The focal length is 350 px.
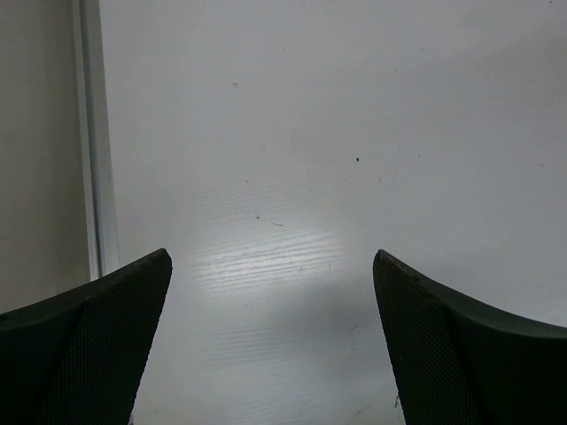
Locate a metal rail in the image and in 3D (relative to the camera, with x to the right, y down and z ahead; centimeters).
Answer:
[92,150], at (-22.6, -7.7, 40.8)

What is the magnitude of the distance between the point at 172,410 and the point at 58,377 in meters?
0.314

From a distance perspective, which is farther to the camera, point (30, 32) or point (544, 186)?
point (30, 32)

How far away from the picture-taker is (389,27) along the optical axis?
397 millimetres

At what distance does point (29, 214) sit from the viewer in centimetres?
39.8

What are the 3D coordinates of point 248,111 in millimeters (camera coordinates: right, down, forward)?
(-39, -118, 391)

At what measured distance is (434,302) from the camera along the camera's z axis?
3.46 inches

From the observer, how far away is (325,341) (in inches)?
13.45

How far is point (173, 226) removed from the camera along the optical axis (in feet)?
1.227

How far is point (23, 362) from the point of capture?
66 millimetres

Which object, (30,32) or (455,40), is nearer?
(455,40)

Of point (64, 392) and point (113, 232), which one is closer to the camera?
point (64, 392)

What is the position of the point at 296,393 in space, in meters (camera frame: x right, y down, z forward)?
(0.012, 0.172, 0.335)

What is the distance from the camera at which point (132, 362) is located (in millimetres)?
112

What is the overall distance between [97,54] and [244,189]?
0.853 ft

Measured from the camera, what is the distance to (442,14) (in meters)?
0.395

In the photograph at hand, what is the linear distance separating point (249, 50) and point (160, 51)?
0.107 m

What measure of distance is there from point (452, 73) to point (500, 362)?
398mm
